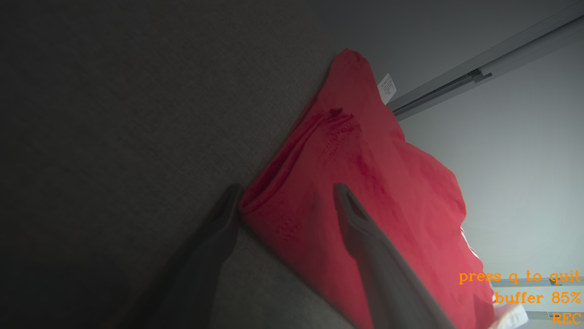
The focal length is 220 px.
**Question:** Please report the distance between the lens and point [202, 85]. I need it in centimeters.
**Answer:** 9.9cm

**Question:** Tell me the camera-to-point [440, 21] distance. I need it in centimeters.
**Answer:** 44.5cm

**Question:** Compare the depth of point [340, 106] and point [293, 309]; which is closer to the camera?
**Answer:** Point [293, 309]

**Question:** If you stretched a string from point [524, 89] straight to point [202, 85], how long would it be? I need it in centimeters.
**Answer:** 71.1cm

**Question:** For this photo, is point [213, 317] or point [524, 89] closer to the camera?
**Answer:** Point [213, 317]

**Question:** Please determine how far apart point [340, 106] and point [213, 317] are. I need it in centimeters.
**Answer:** 15.4cm

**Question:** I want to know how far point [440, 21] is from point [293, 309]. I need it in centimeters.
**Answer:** 59.8cm

